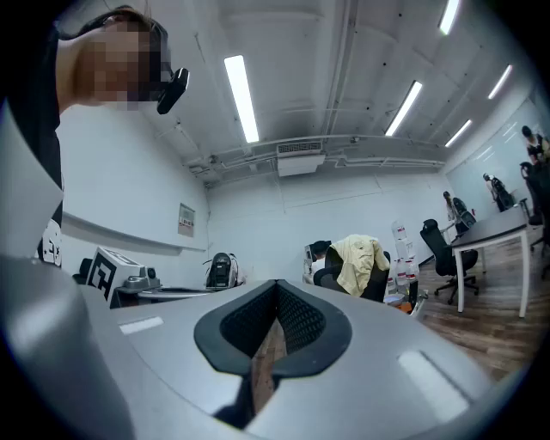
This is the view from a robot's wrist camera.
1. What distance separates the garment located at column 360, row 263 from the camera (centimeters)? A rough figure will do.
57cm.
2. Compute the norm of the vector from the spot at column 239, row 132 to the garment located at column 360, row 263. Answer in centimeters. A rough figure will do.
261cm.
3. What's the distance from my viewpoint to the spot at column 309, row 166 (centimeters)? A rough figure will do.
267cm.
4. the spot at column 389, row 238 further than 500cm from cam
No.
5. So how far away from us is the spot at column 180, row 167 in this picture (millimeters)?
2066mm.
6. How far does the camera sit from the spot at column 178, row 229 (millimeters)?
1895mm.
